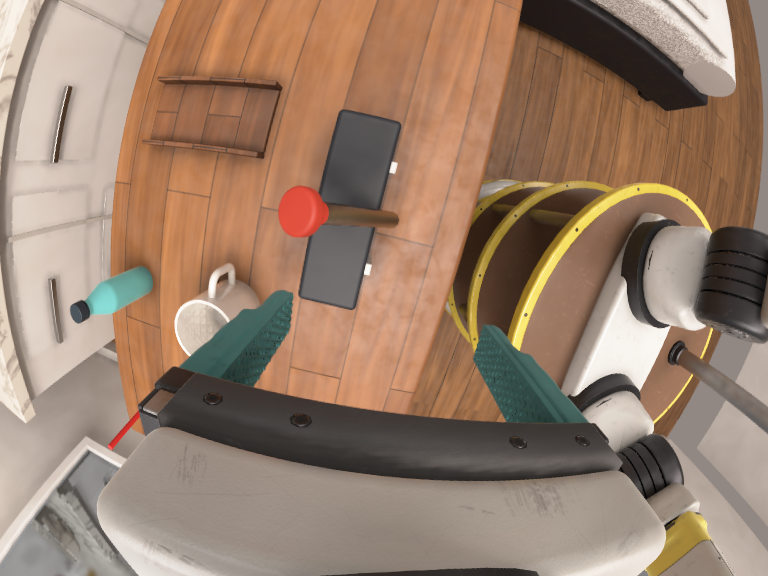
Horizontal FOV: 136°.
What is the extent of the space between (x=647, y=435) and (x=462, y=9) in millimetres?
718

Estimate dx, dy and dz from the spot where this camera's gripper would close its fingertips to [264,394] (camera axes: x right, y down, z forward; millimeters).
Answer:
(-29, 2, -115)

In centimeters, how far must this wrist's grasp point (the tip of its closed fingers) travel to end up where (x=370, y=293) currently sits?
31.8

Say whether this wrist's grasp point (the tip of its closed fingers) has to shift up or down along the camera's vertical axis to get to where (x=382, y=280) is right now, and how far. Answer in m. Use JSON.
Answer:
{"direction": "up", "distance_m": 0.035}

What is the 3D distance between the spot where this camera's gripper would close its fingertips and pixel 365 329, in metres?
0.34

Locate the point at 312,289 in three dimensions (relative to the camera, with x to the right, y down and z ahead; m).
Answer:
(-0.081, 0.002, 0.362)

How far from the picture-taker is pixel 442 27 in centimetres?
38.1

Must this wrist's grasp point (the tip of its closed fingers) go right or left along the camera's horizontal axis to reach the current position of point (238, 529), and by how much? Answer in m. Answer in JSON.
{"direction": "left", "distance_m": 0.023}

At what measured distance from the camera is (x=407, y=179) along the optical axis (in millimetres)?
453

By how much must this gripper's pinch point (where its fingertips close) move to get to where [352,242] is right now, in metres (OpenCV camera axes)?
(-0.036, -0.072, 0.164)

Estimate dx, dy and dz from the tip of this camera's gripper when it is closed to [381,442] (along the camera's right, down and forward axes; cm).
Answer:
(-0.2, 0.9, -12.2)

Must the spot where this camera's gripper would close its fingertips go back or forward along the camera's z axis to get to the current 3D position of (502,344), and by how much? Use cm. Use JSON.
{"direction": "back", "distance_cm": 2.7}

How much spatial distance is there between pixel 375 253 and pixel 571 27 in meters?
1.32

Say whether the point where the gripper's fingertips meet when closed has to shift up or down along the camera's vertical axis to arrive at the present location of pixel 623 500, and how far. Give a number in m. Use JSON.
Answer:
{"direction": "down", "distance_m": 0.022}

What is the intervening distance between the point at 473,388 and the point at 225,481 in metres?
1.62

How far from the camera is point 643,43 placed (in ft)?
2.35

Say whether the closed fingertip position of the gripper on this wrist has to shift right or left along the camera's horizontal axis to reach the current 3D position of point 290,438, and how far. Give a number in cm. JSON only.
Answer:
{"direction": "left", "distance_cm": 2.0}

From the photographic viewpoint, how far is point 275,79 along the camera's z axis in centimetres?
40.0

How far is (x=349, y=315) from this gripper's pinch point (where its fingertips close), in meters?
0.33

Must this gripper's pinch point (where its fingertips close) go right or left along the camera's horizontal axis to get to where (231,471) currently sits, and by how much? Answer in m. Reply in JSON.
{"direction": "left", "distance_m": 0.027}
